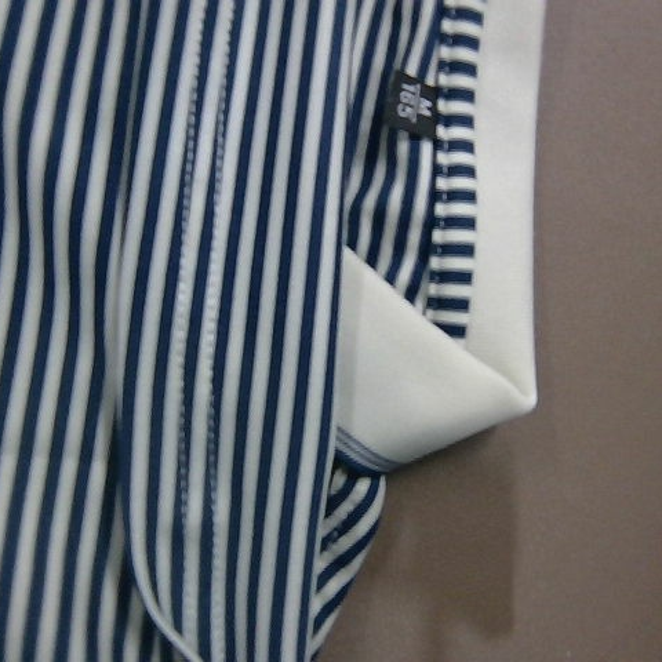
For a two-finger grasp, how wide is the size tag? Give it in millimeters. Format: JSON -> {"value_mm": 13}
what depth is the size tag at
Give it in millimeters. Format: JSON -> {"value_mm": 157}
